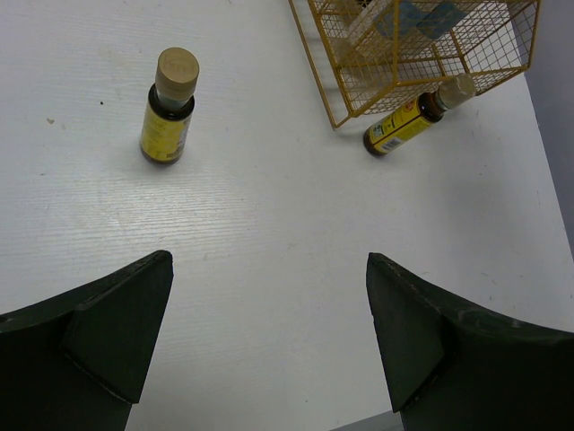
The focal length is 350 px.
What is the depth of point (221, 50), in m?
0.426
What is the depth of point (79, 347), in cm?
8.3
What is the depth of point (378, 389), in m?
0.419
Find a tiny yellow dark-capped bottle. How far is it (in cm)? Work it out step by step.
Position in the image: (170, 96)
Edges: (148, 101), (193, 109)
Apparent span = sqrt((193 - 148)**2 + (109 - 101)**2) = 46 px
True span ~ 3.4 cm
Depth = focal length * true span / apparent span = 350 * 3.4 / 46 = 25.9 cm
